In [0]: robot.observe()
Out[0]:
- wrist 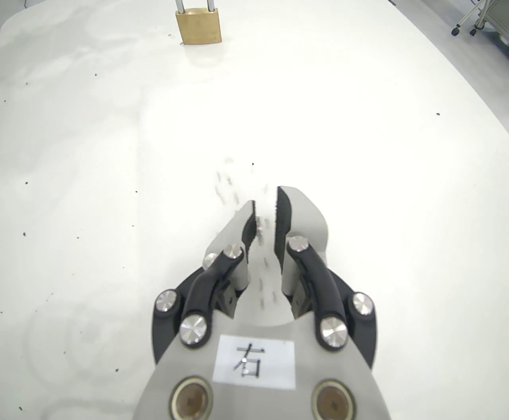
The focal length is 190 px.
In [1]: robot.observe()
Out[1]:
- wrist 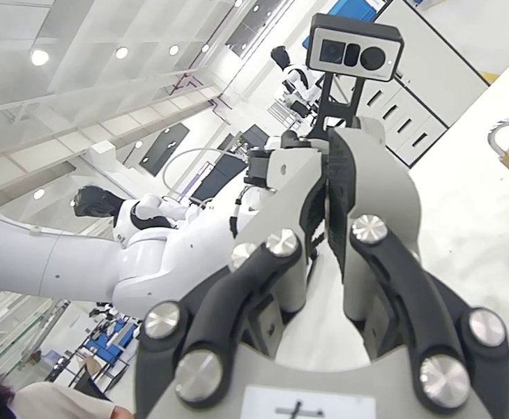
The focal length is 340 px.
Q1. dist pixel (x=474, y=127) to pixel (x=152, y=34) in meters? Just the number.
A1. 5.381

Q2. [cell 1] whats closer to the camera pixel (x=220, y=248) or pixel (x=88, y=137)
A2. pixel (x=220, y=248)

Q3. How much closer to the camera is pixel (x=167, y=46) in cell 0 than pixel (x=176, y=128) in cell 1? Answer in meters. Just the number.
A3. 5.513

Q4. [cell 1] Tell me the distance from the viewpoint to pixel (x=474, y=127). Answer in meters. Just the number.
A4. 0.428

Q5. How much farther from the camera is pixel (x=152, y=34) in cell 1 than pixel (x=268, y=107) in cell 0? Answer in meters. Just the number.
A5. 4.661

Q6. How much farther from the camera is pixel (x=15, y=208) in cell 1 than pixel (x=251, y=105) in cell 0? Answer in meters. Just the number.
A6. 4.445

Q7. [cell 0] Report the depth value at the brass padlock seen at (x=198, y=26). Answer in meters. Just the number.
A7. 0.205

